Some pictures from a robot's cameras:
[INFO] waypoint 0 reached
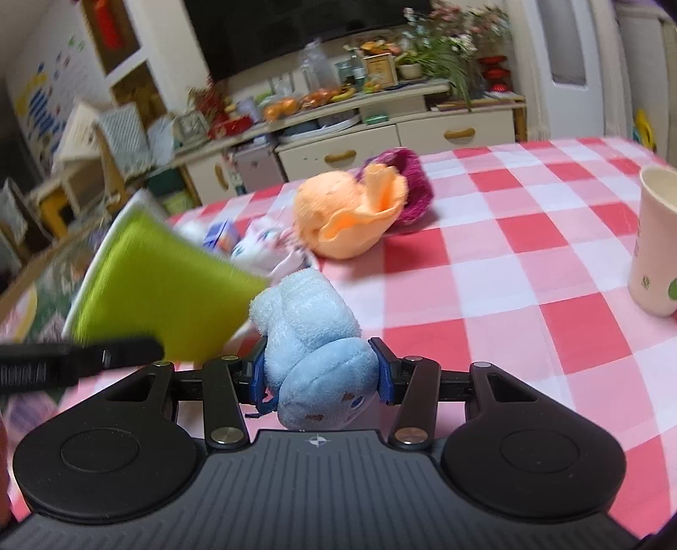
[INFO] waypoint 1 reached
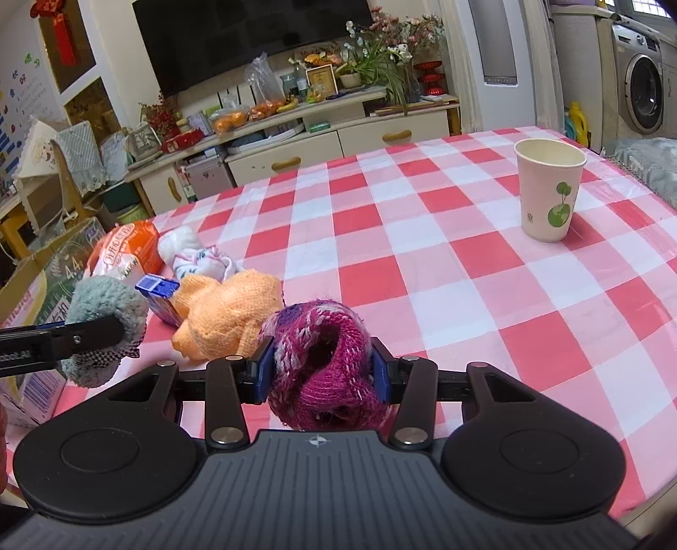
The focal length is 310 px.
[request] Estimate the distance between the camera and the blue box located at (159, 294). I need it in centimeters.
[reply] 25.0
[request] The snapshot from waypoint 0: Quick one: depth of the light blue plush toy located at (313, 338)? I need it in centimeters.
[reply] 11.7
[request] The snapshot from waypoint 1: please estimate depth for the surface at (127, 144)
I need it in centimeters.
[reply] 143.8
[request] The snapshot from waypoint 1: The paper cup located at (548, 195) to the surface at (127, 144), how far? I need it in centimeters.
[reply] 189.4
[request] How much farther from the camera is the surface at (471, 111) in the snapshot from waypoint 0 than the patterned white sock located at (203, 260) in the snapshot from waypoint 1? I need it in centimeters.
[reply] 81.9
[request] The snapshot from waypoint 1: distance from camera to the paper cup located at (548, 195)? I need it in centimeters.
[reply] 20.9
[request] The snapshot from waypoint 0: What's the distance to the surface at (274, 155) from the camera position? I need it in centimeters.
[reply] 138.8
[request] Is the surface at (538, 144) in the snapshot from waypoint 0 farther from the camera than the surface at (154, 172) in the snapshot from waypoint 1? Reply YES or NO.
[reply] NO
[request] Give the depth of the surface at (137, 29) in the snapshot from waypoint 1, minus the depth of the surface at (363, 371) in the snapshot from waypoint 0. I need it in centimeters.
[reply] 106.6
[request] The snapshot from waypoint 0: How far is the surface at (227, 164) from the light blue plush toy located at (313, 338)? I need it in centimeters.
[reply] 153.6
